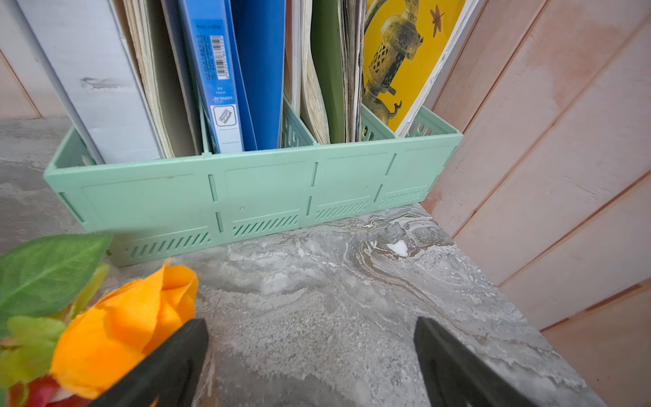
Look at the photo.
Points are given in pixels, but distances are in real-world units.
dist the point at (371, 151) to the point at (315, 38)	3.9 in
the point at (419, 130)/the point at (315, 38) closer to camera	the point at (315, 38)
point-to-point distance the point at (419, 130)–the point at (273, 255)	8.6 in
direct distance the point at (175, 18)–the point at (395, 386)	10.5 in
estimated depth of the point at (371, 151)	7.8 in
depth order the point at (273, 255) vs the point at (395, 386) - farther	the point at (273, 255)
